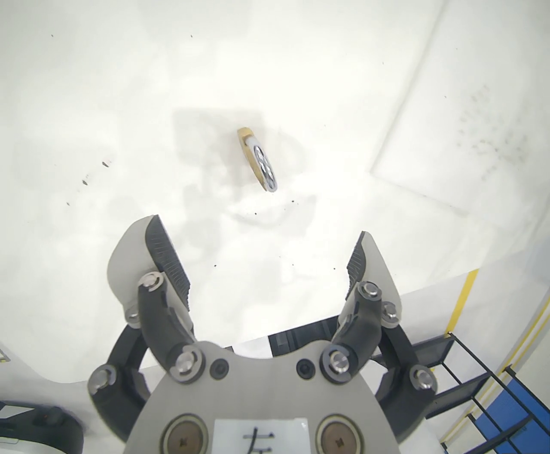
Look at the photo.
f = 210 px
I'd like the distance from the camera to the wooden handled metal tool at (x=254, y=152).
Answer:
4.6in
